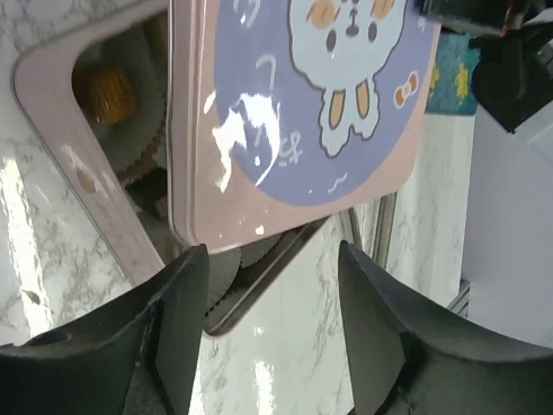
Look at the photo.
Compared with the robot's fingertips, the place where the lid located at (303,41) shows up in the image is higher.
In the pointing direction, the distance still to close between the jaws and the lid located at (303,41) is 9.9 centimeters.
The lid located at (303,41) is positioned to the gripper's right.
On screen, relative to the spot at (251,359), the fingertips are higher.
